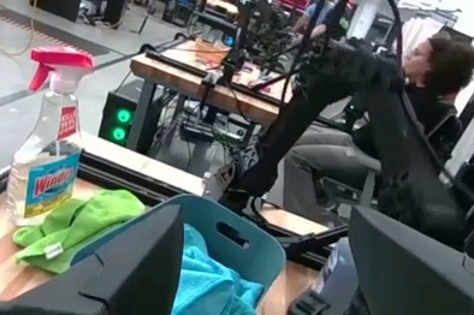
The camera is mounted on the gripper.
1. remaining fingertip advance to the blue towel @ column 215, row 299?
A) 9.9 inches
B) 5.6 inches
A
2. Is the blue towel @ column 215, row 299 positioned to the left or right of the gripper in this frame?
A) left
B) right
A
3. Vertical offset of the blue towel @ column 215, row 299 w.r.t. gripper axis, gripper frame.
A) down by 9.3 inches
B) up by 9.3 inches
A
